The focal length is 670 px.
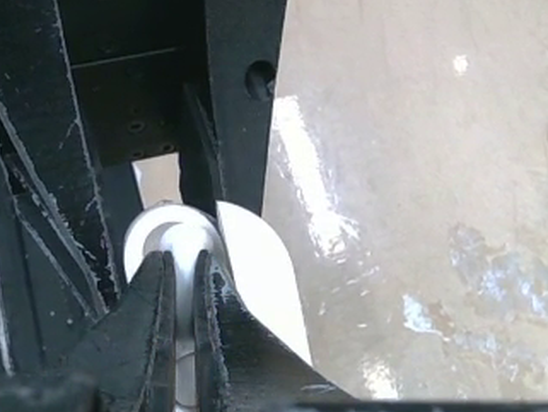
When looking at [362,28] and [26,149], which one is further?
[362,28]

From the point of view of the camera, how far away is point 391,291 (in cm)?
41.6

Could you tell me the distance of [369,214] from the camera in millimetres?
431

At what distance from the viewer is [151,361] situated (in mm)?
85

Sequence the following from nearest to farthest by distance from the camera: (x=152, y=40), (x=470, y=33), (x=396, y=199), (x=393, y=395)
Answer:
(x=152, y=40), (x=393, y=395), (x=396, y=199), (x=470, y=33)

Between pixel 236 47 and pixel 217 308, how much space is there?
70 millimetres

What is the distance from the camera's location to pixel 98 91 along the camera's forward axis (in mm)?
176

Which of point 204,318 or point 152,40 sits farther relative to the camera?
point 152,40

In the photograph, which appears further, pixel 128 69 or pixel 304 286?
pixel 304 286

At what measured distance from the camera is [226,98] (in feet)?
0.513

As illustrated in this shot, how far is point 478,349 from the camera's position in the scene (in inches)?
15.97

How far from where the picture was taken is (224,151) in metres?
0.160

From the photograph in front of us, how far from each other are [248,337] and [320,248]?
0.330m

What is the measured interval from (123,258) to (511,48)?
0.388 metres

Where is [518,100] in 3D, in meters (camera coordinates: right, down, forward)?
(0.159, -0.070, 0.459)

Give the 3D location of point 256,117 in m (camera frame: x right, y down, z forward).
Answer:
(-0.004, -0.021, 0.161)

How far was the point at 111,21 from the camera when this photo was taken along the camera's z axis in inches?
6.25

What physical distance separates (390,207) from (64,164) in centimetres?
31.0

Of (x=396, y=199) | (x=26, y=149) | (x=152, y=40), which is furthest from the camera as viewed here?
(x=396, y=199)

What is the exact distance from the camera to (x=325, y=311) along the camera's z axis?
0.411m

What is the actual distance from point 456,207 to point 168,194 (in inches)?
7.15

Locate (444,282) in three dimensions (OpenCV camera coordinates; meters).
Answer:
(0.101, 0.046, 0.418)

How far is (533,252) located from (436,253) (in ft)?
0.189
